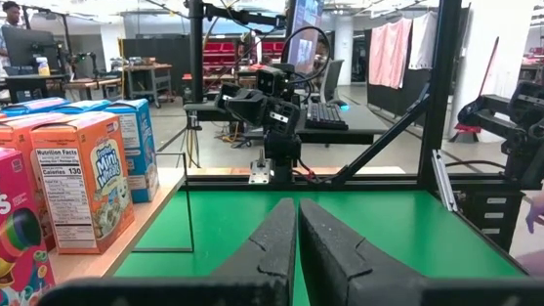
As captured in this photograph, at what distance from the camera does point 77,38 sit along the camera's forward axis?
4.71 m

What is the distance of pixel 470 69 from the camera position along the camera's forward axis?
394.2 centimetres

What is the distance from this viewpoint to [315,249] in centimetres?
7.9

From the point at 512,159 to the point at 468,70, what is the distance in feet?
12.43

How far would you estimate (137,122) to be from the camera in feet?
1.21

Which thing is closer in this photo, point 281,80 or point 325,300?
point 325,300

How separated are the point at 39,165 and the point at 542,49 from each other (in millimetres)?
5728

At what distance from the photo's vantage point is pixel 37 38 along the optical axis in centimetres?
377.4

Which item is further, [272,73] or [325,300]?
[272,73]

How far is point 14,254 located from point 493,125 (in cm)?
91.8

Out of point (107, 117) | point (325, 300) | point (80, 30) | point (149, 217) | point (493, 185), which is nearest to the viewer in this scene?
point (325, 300)

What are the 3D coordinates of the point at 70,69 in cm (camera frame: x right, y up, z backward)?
(-292.2, 120.4, -451.9)

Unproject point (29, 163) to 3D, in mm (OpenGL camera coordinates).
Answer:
(-217, -10, -276)

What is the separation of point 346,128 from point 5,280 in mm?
1096

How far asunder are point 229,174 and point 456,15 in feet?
2.13

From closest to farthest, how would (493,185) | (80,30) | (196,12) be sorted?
(493,185), (196,12), (80,30)

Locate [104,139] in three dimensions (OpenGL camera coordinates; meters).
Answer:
(-0.165, 0.013, -0.306)

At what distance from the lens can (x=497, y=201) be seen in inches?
30.95

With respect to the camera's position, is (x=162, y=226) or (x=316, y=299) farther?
(x=162, y=226)

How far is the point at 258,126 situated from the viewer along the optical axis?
0.60 metres

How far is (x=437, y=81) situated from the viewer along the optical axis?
27.95 inches

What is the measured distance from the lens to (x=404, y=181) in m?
0.82

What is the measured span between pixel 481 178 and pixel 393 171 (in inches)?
8.45
